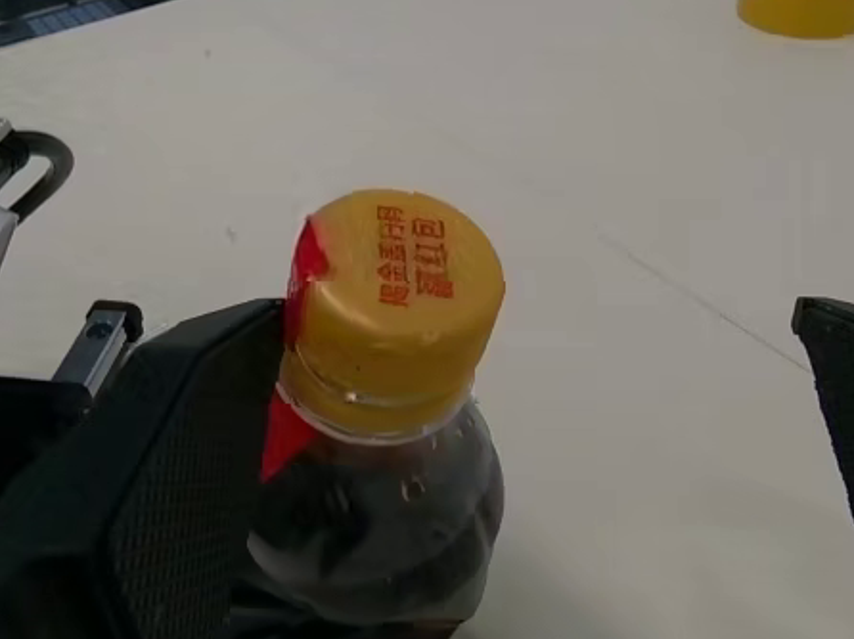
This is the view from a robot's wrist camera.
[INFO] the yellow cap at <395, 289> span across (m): 0.027
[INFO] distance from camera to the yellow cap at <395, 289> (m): 0.099
